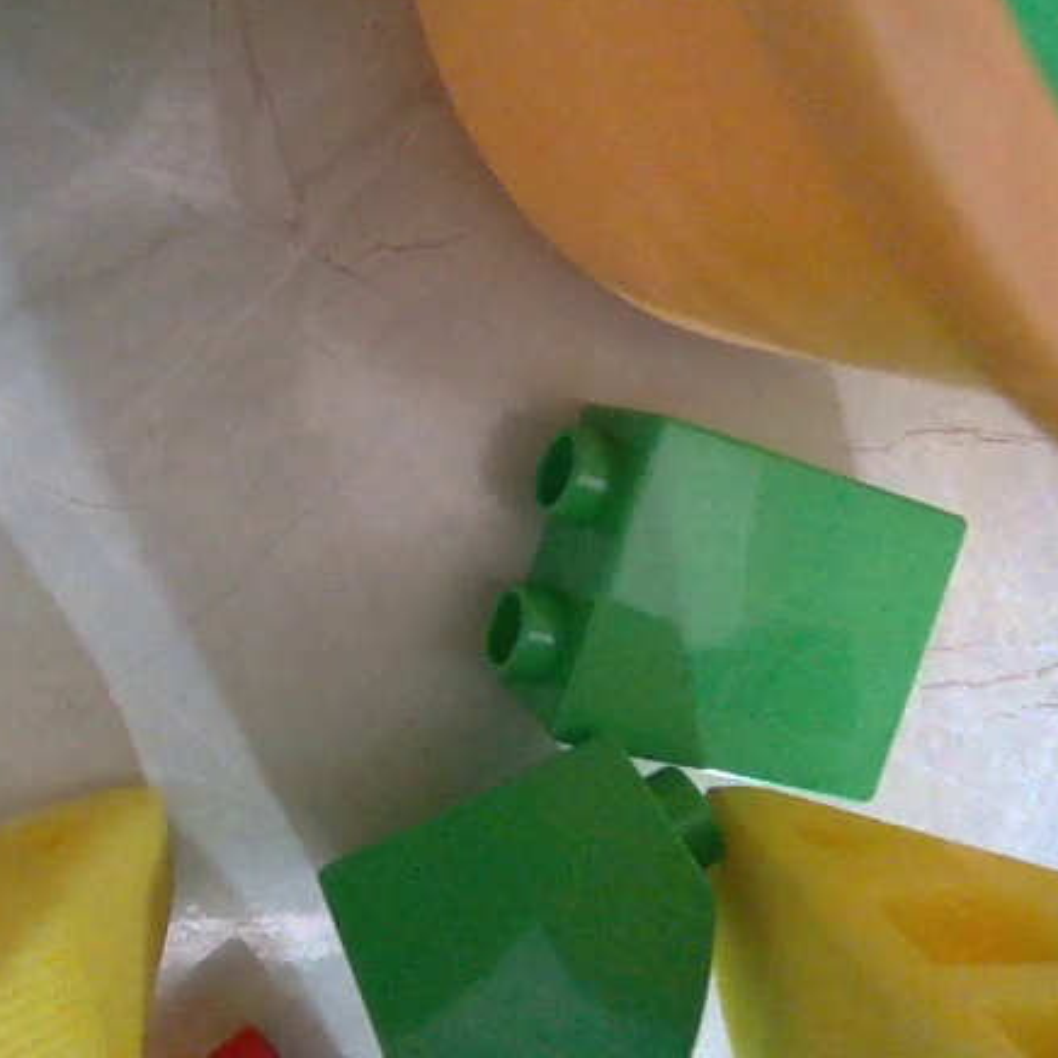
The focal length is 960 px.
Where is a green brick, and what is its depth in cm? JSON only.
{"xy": [525, 913], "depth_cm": 7.5}
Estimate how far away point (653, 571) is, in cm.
8.7
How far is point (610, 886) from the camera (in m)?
0.076
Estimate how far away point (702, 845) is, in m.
0.085
